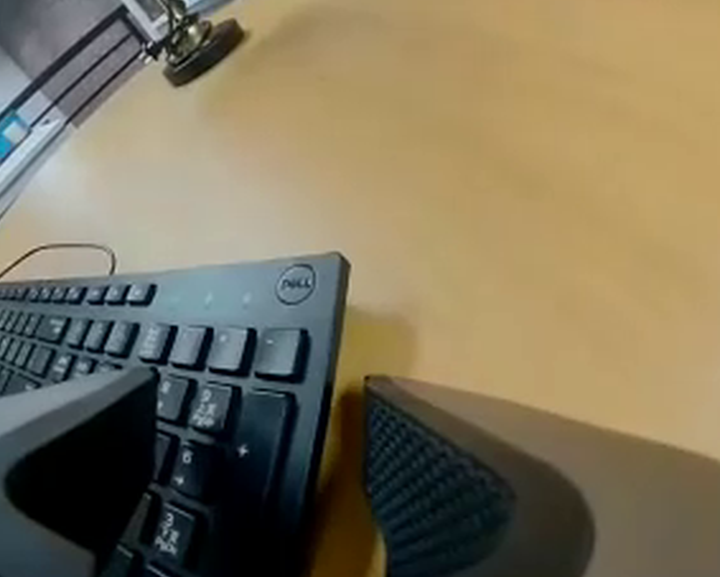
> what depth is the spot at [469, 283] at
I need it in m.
0.13 m
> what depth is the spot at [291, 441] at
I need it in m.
0.11 m
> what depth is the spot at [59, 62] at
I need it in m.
1.95 m
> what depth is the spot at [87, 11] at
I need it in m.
2.44 m
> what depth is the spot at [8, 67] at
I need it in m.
3.51 m
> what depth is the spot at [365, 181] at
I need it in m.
0.17 m
